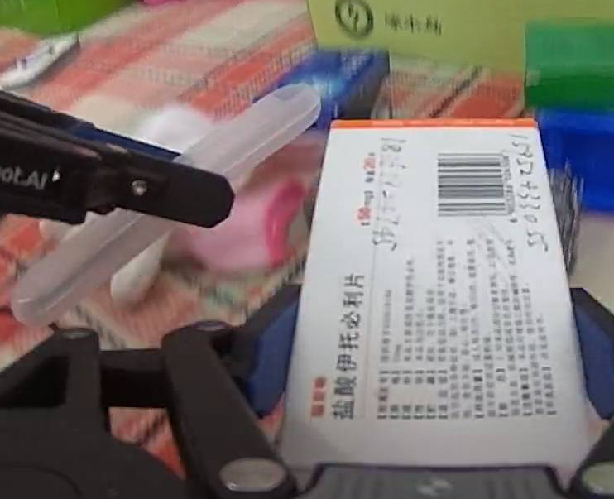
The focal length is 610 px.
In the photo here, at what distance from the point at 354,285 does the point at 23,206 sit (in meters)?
0.079

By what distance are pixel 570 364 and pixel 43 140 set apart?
126 mm

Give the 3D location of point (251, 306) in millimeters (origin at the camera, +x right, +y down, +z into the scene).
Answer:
(-26, 27, 287)

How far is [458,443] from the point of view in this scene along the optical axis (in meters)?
0.110

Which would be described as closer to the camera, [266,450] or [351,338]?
[266,450]

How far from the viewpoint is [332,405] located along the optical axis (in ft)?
0.394

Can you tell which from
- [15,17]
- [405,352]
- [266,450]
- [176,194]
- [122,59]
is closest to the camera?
[266,450]

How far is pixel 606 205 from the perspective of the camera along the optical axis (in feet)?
0.889

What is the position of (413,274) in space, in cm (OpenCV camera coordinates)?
(2.4, 0.6, 13.8)

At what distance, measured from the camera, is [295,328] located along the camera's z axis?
0.435ft

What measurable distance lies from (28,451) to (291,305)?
7.8cm

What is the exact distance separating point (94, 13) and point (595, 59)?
2.101ft

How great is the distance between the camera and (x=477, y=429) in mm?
111

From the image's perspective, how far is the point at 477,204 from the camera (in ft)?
0.482

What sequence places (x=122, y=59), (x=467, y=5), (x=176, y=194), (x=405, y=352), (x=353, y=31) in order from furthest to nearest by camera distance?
(x=122, y=59), (x=353, y=31), (x=467, y=5), (x=176, y=194), (x=405, y=352)

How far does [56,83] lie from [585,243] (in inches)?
19.92

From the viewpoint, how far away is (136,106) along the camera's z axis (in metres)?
0.484

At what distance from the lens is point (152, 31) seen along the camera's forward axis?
0.620 meters

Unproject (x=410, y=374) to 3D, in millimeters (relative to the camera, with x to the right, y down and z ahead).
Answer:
(20, 25, 121)

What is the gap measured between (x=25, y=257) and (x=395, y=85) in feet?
0.887

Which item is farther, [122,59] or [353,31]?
[122,59]

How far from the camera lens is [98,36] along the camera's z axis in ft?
2.132

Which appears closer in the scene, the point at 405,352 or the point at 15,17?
the point at 405,352
